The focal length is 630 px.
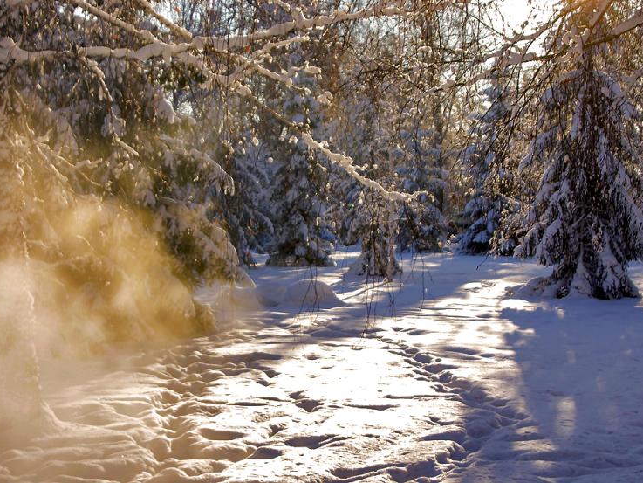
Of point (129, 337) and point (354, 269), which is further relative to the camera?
point (354, 269)

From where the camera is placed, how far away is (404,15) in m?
4.05

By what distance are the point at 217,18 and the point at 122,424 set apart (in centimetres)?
381

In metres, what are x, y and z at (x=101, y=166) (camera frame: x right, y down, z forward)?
(-3.25, -1.11, 9.31)

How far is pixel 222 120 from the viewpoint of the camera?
13.2 ft

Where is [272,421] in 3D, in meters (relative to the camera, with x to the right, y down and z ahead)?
(-0.45, 1.65, 5.78)

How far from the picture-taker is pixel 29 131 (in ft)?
17.2

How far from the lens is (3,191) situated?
16.2ft

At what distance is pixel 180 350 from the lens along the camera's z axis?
29.9 feet

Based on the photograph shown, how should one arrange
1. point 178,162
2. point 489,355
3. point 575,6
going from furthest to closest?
1. point 178,162
2. point 489,355
3. point 575,6

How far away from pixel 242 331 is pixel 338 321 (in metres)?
1.91

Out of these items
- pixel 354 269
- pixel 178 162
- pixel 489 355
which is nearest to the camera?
pixel 489 355

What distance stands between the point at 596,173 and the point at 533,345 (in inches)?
227

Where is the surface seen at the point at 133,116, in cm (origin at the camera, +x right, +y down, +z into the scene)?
(-260, -173, 873)

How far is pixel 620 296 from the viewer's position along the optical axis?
1422cm

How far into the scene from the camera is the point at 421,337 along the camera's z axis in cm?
999

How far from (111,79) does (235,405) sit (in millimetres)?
4859

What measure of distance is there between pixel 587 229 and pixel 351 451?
37.4ft

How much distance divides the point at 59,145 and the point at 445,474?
5.71m

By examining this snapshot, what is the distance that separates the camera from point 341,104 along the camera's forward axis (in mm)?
5190

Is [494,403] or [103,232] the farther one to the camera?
[103,232]

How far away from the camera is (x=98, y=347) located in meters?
8.74

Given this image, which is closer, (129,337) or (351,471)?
(351,471)
